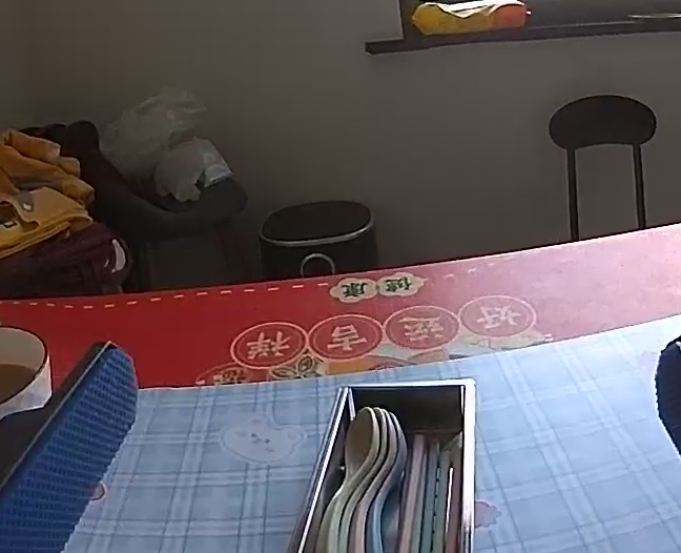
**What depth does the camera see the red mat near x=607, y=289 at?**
approximately 24.4 inches

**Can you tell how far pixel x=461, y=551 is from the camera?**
approximately 12.3 inches

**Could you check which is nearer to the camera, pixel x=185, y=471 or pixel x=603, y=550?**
pixel x=603, y=550

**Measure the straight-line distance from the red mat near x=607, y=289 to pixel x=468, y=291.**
approximately 5.7 inches

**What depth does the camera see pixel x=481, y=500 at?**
approximately 15.5 inches

